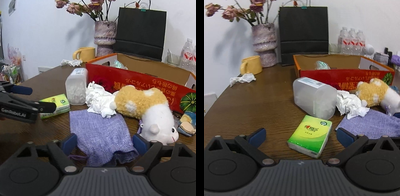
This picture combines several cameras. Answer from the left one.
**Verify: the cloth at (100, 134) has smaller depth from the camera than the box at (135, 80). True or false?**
True

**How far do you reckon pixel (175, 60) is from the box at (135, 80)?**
Roughly 18.1 inches

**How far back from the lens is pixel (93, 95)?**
Roughly 9.1 inches

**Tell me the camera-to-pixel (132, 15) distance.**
Roughly 18.2 inches

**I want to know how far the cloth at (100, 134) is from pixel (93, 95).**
Roughly 3.3 inches

